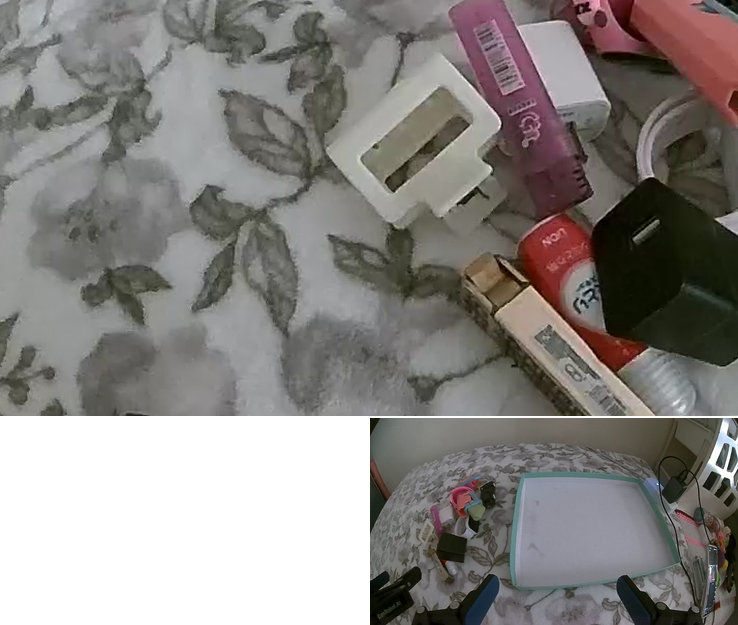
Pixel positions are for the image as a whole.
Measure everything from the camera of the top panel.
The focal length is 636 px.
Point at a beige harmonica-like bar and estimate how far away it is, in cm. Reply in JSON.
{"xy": [571, 365], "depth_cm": 18.1}
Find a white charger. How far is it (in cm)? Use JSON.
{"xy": [568, 78], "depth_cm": 22.7}
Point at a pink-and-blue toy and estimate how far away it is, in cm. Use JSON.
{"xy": [700, 36], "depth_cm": 20.4}
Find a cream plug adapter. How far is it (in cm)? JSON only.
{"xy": [416, 151], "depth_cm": 21.7}
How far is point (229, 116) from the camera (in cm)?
25.5
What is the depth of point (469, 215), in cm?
22.9
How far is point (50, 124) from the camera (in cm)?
25.9
